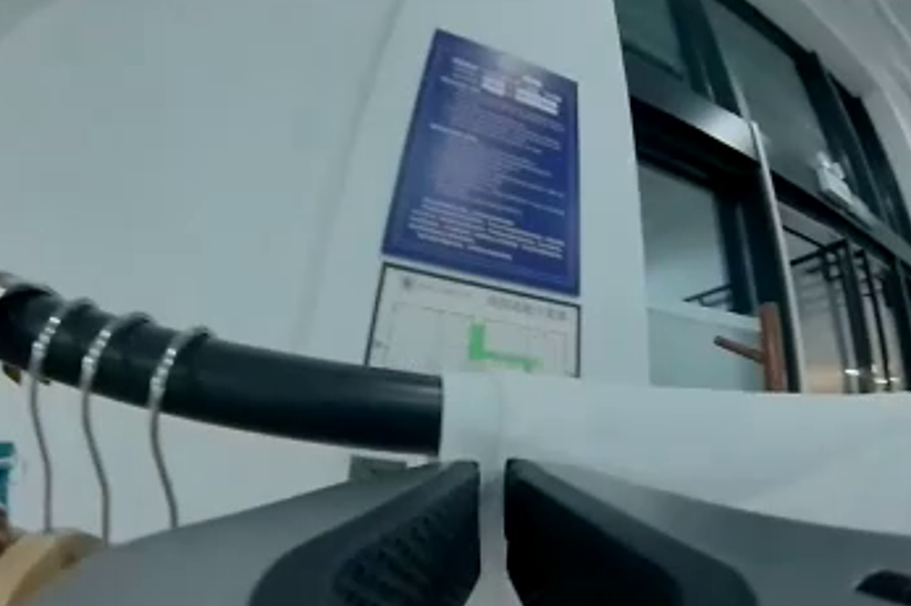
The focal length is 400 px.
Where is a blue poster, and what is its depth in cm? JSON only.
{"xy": [487, 184], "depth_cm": 59.6}
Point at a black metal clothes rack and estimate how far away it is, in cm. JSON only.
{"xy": [229, 384], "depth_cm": 9.5}
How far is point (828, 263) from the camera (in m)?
1.716
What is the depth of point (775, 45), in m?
2.779
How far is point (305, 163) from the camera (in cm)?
50.6
